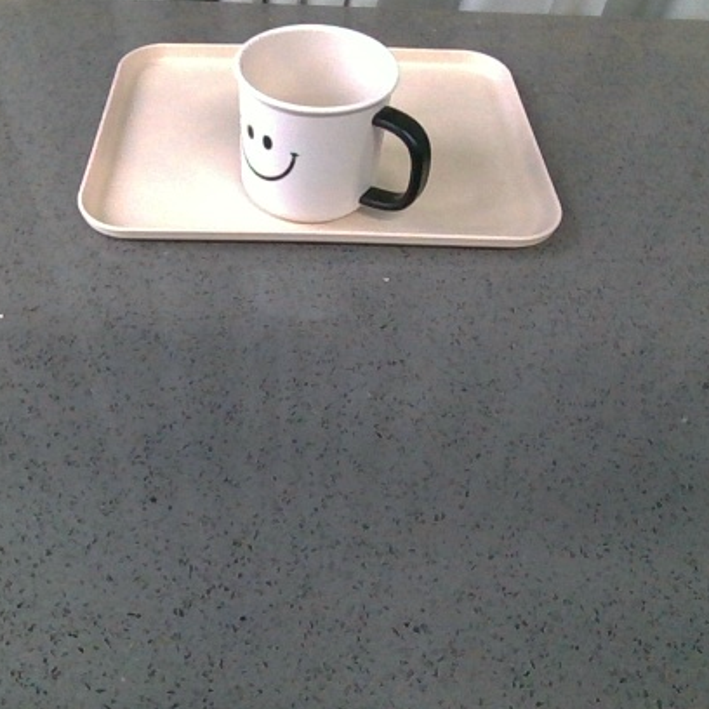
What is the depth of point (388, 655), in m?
0.279
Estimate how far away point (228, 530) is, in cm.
31.2
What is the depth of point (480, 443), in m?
0.344
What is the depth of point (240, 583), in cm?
29.7
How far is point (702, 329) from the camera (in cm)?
39.4
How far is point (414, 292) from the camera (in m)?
0.407
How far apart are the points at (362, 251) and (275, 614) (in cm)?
22.6
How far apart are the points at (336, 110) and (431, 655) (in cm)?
28.2
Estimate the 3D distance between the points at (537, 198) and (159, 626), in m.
0.356
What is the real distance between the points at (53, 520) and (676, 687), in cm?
27.4
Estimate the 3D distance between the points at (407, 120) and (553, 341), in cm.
15.1
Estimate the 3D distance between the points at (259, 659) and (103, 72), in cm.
46.2
